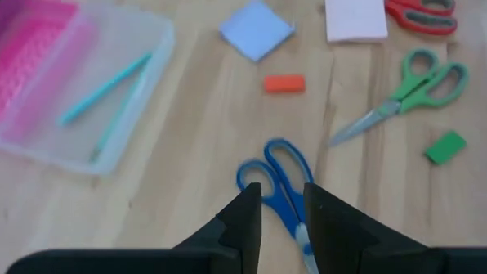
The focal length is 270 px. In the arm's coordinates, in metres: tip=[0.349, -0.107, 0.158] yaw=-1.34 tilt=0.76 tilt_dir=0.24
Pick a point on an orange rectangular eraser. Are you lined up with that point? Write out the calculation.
Orange rectangular eraser: at (285, 83)
Going straight down, the gripper lands at: (272, 236)
Gap right in the picture ≈ 0.019 m
Gap up in the picture ≈ 0.178 m
Picture right, in the arm's axes = (cos(yaw), sin(yaw)) = (cos(-1.34), sin(-1.34)) = (0.229, -0.973)
Picture up, in the arm's axes = (-sin(yaw), cos(yaw)) = (0.973, 0.229)
Move = gap right × picture right + gap up × picture up = 0.019 × (0.229, -0.973) + 0.178 × (0.973, 0.229) = (0.178, 0.022) m
Target = tip + move = (0.349, -0.107) + (0.178, 0.022) = (0.527, -0.085) m
Length of the move = √(0.178² + 0.022²) = 0.179 m
Lined up (within 0.02 m)? 0.179 ≥ 0.02, so no
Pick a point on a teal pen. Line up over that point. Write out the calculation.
Teal pen: at (89, 101)
Going straight down, the gripper lands at: (272, 236)
Gap right in the picture ≈ -0.223 m
Gap up in the picture ≈ 0.159 m
Picture right, in the arm's axes = (cos(yaw), sin(yaw)) = (cos(-1.34), sin(-1.34)) = (0.229, -0.973)
Picture up, in the arm's axes = (-sin(yaw), cos(yaw)) = (0.973, 0.229)
Move = gap right × picture right + gap up × picture up = -0.223 × (0.229, -0.973) + 0.159 × (0.973, 0.229) = (0.104, 0.253) m
Target = tip + move = (0.349, -0.107) + (0.104, 0.253) = (0.453, 0.146) m
Length of the move = √(0.104² + 0.253²) = 0.274 m
Lined up to begin with (within 0.02 m)? 0.274 ≥ 0.02, so no
